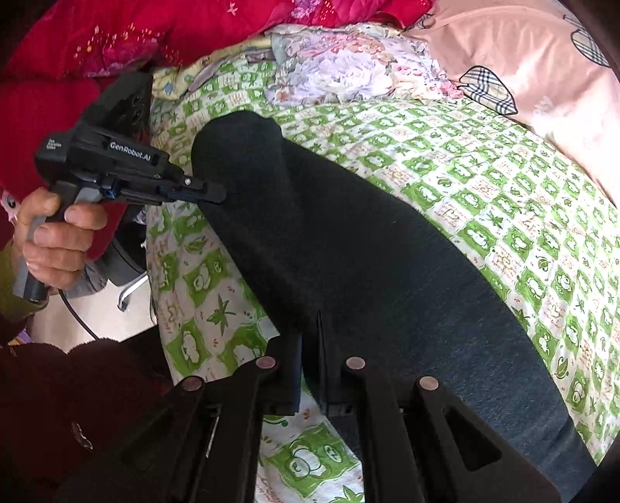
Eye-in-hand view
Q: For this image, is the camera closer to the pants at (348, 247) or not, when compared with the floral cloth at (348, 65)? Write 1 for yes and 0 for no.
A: 1
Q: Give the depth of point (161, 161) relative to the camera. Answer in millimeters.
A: 141 millimeters.
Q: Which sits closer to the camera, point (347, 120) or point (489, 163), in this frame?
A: Point (489, 163).
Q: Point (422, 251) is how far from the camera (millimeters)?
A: 158 millimeters.
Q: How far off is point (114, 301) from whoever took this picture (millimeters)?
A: 1031 millimeters.
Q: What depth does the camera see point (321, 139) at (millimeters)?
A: 328 millimeters.
